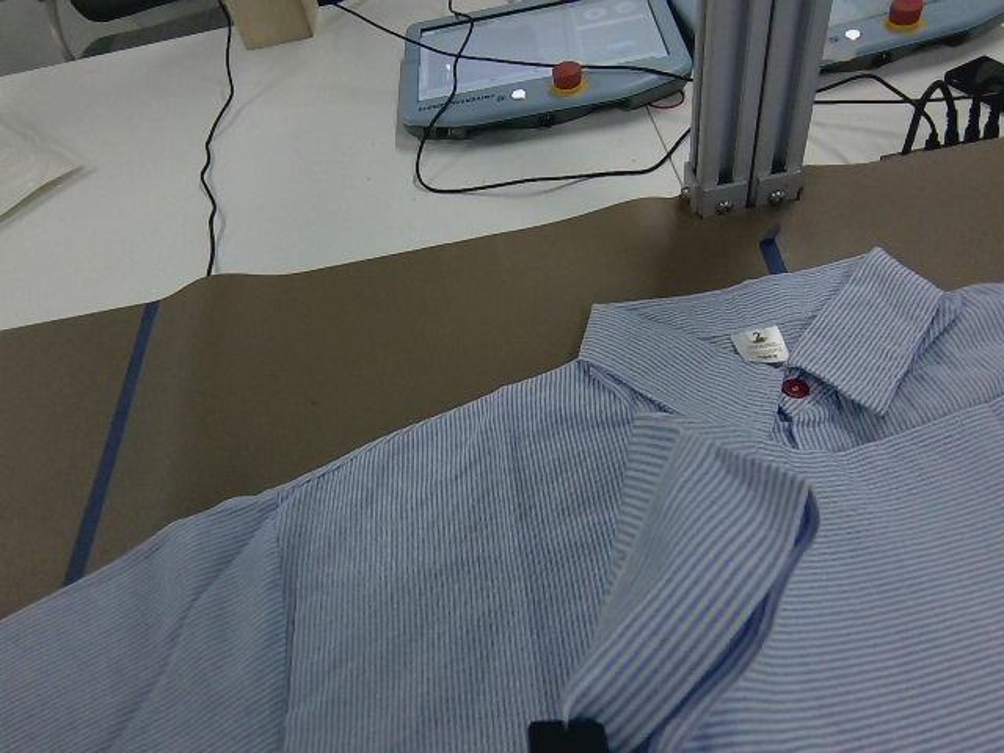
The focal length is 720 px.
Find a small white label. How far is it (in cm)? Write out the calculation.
Location: (761, 345)
Endpoints: (737, 352), (783, 343)
Size in pixels = √((783 - 737)² + (352 - 343)²) = 47 px
Real size ≈ 2.5 cm
Distance from the camera = focal length · real size / size in pixels = 720 · 2.5 / 47 = 38.3 cm
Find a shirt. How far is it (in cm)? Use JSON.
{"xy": [681, 549], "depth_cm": 18.2}
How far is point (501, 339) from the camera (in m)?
0.42
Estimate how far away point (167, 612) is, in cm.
34.4
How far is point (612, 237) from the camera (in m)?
0.46
